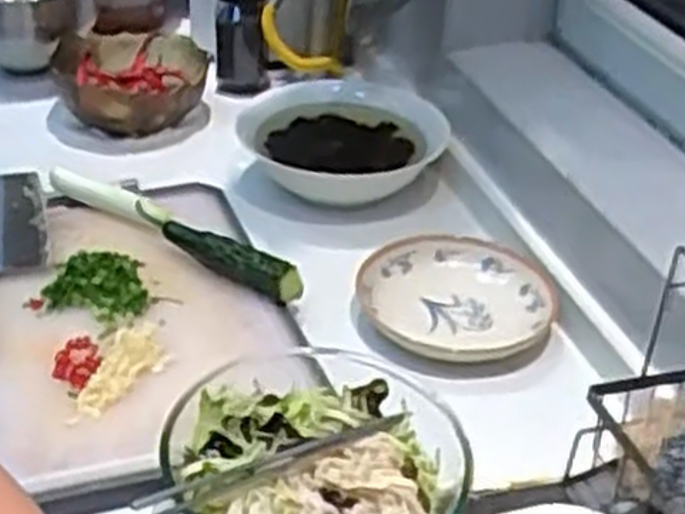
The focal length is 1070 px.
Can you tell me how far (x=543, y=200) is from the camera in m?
1.137

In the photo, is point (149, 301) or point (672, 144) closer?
point (149, 301)

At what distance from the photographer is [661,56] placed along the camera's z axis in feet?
3.616

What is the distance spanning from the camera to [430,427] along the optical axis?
798mm

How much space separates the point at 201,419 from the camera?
769mm

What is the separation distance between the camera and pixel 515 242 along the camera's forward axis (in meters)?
1.117

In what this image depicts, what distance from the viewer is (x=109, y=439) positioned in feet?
2.759

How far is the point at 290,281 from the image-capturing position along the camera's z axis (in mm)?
1004

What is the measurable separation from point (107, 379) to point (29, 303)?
0.156 m

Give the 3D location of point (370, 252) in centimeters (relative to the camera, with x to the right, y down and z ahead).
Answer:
(2.8, -0.5, 112.1)

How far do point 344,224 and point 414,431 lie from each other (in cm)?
41.0

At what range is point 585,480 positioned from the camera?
2.770ft

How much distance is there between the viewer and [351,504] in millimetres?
711

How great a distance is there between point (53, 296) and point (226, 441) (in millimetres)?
312

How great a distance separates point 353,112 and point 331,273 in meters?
0.220

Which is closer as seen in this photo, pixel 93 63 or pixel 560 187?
pixel 560 187

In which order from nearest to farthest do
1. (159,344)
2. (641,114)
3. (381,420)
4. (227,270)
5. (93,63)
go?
1. (381,420)
2. (159,344)
3. (227,270)
4. (641,114)
5. (93,63)

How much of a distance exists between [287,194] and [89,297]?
29.7 centimetres

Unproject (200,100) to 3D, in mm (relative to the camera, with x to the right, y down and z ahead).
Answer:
(-183, -201, 1374)

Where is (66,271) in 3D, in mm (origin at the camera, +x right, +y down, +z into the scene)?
(-261, 14, 998)

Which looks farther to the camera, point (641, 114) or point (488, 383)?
point (641, 114)

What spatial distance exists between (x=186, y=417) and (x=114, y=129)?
617mm

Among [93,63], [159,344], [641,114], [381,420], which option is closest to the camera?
[381,420]
